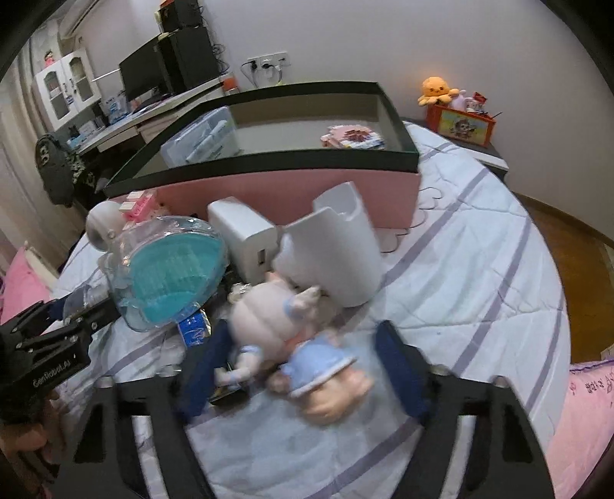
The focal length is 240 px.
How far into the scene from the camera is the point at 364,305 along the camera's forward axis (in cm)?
12.9

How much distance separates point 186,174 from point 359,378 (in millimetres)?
171

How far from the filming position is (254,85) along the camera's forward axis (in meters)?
1.077

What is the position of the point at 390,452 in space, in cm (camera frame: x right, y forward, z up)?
(4.1, 7.9, -8.8)

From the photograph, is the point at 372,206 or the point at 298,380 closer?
the point at 298,380

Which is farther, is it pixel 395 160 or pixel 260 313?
pixel 395 160

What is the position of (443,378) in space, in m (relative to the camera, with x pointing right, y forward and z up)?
(0.049, 0.065, -0.040)

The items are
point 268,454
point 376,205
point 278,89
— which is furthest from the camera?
point 278,89

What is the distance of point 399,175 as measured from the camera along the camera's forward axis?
127mm

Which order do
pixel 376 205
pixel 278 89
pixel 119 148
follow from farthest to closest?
pixel 119 148
pixel 278 89
pixel 376 205

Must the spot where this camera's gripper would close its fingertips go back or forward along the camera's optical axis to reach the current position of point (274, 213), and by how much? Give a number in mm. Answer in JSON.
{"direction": "forward", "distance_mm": 42}

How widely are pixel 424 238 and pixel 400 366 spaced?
0.103m

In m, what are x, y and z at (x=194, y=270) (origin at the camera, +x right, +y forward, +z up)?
(-0.063, 0.128, -0.004)

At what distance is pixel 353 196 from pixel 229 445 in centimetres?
14.6

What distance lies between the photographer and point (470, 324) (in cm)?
10.8

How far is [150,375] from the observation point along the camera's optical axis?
11.5 cm

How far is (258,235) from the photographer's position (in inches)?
5.11

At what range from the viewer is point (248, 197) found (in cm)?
16.1

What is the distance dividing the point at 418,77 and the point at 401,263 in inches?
50.46

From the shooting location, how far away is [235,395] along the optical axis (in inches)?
4.02

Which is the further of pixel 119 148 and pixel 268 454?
pixel 119 148

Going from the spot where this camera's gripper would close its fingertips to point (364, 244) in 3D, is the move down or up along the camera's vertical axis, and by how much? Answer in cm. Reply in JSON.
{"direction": "up", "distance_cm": 4.5}

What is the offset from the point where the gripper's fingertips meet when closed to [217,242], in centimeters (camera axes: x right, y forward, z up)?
(-5.1, 0.3, 4.9)

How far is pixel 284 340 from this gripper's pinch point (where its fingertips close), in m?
0.032

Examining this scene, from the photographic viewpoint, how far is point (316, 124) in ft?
0.928

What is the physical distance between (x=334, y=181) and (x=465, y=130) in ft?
3.772

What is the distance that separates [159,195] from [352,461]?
228 mm
